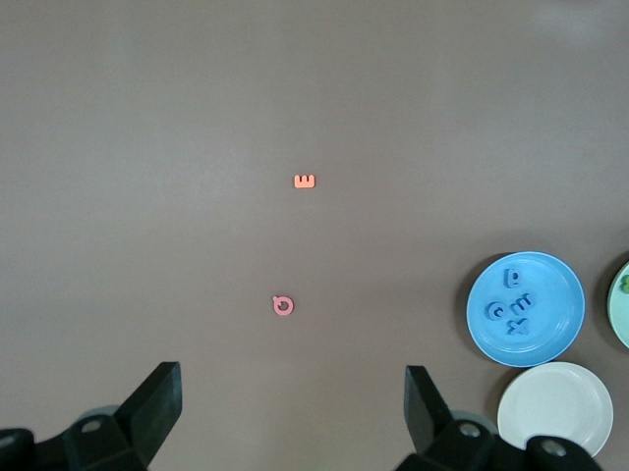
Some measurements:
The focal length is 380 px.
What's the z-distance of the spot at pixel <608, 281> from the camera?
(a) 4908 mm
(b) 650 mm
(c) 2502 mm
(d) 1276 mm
b
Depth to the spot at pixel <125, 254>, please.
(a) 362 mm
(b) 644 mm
b
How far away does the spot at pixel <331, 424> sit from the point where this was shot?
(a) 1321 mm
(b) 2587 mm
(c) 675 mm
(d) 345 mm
c
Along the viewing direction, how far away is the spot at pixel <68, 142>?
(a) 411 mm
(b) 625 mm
b
